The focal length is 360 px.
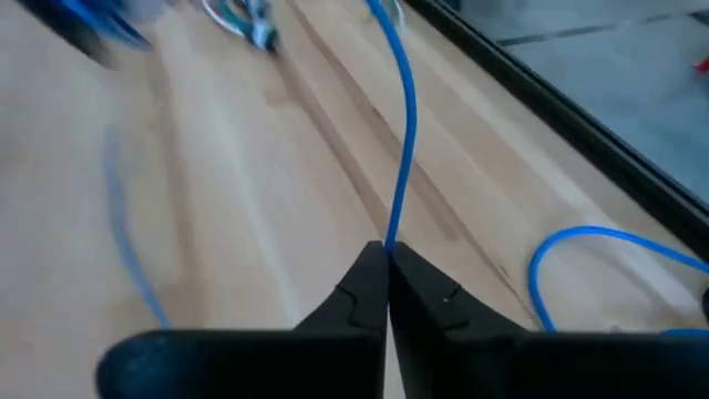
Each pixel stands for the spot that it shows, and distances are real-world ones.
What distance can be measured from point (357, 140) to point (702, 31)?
3323mm

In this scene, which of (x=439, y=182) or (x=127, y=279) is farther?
(x=439, y=182)

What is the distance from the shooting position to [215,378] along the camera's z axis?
0.034 meters

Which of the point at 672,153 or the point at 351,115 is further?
the point at 672,153

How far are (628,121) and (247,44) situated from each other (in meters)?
1.964

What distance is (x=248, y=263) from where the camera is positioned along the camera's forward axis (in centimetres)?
21.3

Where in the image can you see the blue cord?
[411, 122]

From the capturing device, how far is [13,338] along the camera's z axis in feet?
0.578

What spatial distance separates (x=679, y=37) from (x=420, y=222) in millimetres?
3117

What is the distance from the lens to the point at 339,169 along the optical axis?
268 mm

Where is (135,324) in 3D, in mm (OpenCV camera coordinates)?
(-114, 67, 185)

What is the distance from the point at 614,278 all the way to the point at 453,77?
9.06 inches

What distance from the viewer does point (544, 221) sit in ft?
0.834

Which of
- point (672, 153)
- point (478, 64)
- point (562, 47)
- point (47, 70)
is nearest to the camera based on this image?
point (47, 70)

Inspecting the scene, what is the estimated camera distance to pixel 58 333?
7.06 inches

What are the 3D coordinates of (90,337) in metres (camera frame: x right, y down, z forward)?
(-0.134, 0.071, 0.179)

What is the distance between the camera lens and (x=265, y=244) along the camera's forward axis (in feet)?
0.730

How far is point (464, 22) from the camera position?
400mm
